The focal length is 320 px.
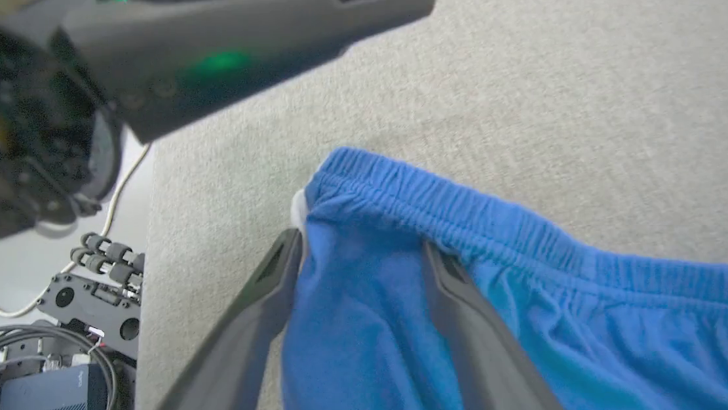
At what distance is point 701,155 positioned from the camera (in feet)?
0.450

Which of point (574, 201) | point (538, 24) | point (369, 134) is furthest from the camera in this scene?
point (538, 24)

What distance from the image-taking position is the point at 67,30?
5.9 centimetres

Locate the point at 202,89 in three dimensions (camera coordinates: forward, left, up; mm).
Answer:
(81, 41, 29)

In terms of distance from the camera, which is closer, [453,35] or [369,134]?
[369,134]

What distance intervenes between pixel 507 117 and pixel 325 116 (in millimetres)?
88

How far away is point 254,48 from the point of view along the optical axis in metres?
0.080

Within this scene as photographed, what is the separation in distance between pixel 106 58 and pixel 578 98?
0.180 metres

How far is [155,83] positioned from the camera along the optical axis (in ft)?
0.236

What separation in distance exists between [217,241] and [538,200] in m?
0.143

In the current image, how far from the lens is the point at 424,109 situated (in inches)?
6.18

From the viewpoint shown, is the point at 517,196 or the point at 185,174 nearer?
the point at 517,196

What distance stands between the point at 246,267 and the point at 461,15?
17.9cm

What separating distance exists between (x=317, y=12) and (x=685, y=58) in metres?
0.202

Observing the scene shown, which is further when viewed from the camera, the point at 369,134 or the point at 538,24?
the point at 538,24

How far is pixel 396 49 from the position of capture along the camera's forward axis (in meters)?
0.177

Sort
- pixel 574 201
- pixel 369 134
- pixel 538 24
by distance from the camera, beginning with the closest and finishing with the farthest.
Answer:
pixel 574 201
pixel 369 134
pixel 538 24

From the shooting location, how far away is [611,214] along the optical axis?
128 millimetres

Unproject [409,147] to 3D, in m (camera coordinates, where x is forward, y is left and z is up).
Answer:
(0.150, -0.021, 0.026)

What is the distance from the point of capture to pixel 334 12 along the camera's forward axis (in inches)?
3.43

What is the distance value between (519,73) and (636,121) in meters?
0.057

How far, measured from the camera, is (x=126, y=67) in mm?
66

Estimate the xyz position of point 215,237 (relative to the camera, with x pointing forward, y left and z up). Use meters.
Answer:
(0.152, 0.070, -0.016)
